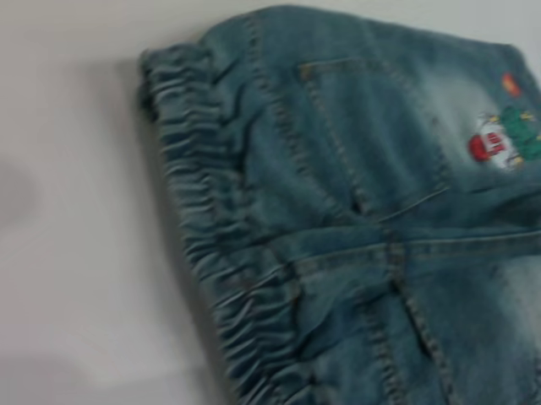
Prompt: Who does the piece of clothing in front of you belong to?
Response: The photo can't tell me that.

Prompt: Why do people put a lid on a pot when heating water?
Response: A lid keeps the heat in, so the water boils sooner.

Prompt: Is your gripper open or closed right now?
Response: Can't tell; it isn't in view.

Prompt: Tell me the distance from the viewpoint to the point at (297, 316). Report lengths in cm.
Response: 29.1 cm.

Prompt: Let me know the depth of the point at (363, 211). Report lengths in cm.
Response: 38.7 cm.

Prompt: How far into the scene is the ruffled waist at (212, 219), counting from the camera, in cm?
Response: 29.2 cm.

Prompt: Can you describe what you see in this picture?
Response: A blurry view of a blue denim garment with a gathered elastic waistband and a colourful embroidered design, lying on a plain white surface.

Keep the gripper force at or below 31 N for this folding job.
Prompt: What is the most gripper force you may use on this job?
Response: I may use at most 31 N.

